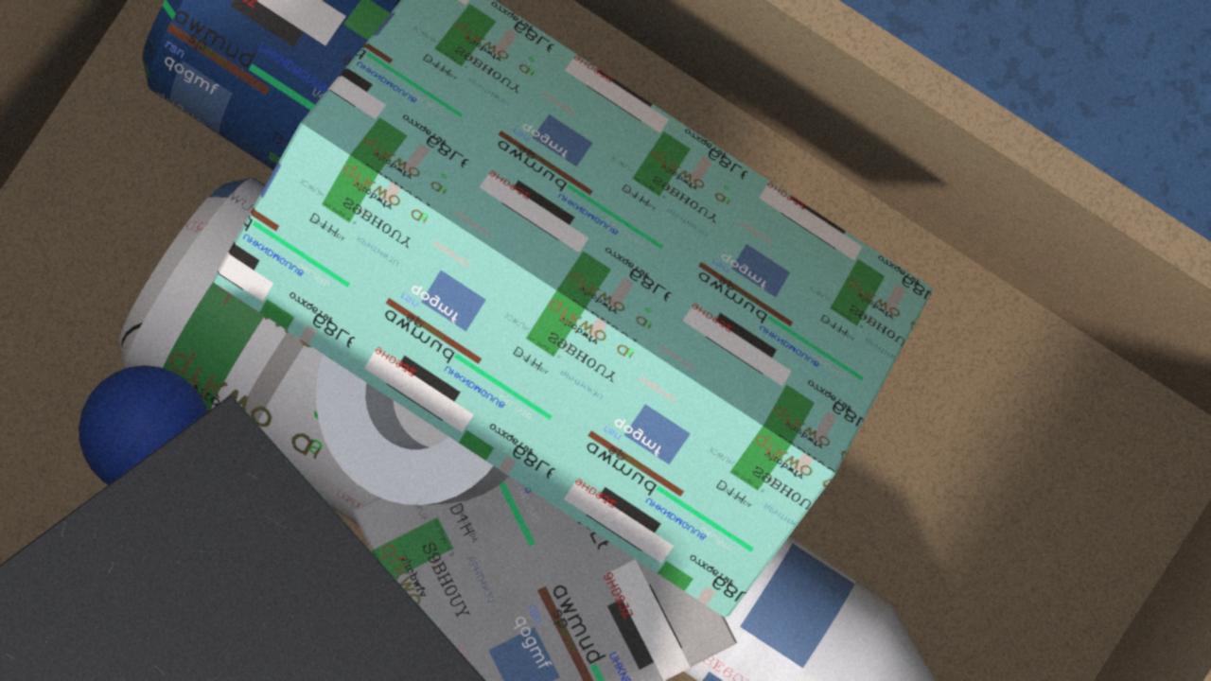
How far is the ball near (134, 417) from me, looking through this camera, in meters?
1.19 m.
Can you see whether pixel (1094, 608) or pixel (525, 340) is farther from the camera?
Pixel (1094, 608).
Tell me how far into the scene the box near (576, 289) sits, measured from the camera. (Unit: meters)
1.06 m.
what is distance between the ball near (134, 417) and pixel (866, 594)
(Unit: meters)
0.23 m.
